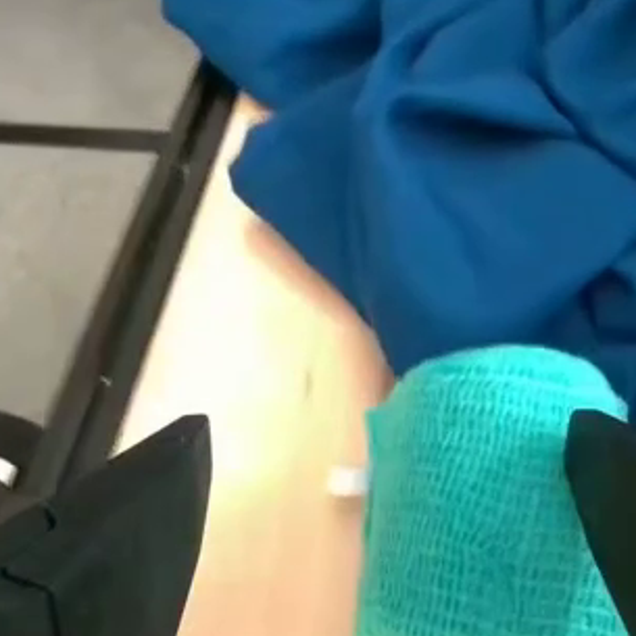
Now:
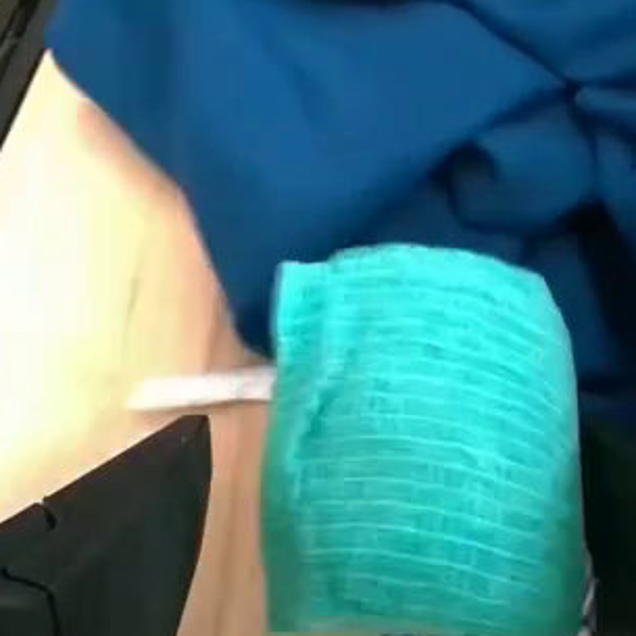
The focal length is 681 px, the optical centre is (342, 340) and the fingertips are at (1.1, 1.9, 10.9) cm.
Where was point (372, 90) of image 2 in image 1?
[523, 221]
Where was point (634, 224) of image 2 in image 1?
out of view
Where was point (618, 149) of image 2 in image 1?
out of view
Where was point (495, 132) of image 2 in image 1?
[629, 256]
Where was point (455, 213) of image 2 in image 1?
[593, 323]
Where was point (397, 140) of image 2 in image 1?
[548, 265]
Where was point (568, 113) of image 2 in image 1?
out of view
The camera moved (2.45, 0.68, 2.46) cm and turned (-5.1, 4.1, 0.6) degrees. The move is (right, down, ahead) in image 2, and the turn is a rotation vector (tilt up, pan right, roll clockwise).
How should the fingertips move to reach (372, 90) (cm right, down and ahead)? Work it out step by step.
In image 1: (523, 221)
Lens distortion: small
Without the rotation = (523, 221) rotated by (5.1, -4.1, -0.6) degrees = (473, 158)
Shift in x = 473 - 372 = 101 px
Pixels from centre = 473 - 342 = 131 px
Depth = (focal length × move right - pixels from centre × move ahead) / shift = (681 × 2.45 - 131 × 2.46) / 101 = (1668.45 - 322.26) / 101 = 1346.19 / 101 = 13.3 cm
Right of the camera = (x - centre x) × depth / focal length = (372 - 342) × 13.3 / 681 = 0.6 cm
Down from the camera = (y - centre y) × depth / focal length = (90 - 340) × 13.3 / 681 = -4.9 cm
Offset = (right, down, depth) - fingertips = (0.6, -4.9, 13.3) - (1.1, 1.9, 10.9) = (-0.5, -6.8, 2.4) cm
Would the fingertips close on that exact spot? no
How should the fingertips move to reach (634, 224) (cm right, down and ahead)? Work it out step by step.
In image 1: out of view, so can't triangulate
Depth by eye ≈ 11.0 cm
Right of the camera = (x - centre x) × depth / focal length = (634 - 342) × 11.0 / 681 = 4.7 cm
Down from the camera = (y - centre y) × depth / focal length = (224 - 340) × 11.0 / 681 = -1.9 cm
Offset = (right, down, depth) - fingertips = (4.7, -1.9, 11.0) - (1.1, 1.9, 10.9) = (3.6, -3.8, 0.1) cm
Would the fingertips close on that exact spot? no
